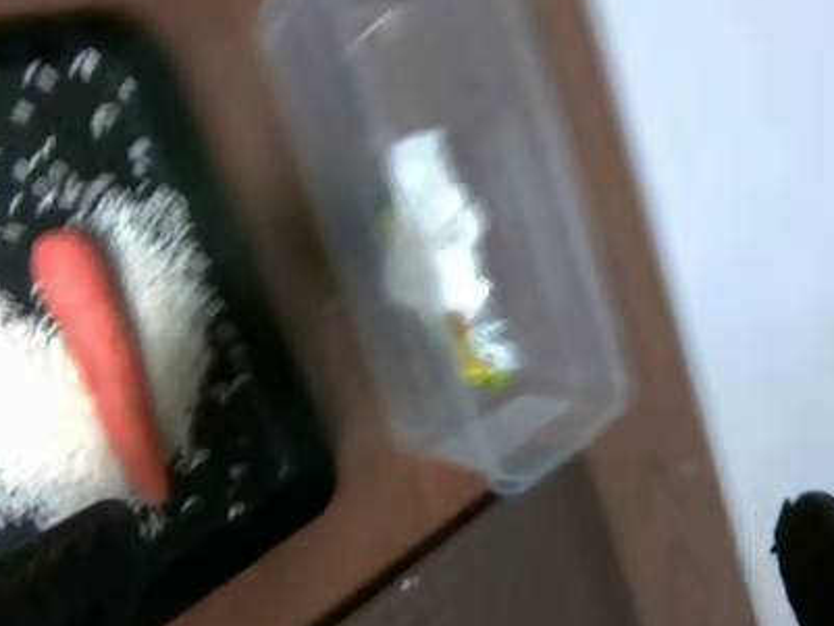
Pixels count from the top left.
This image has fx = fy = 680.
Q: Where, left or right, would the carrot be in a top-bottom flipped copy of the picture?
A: Left.
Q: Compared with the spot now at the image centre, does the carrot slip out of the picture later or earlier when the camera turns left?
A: Later.
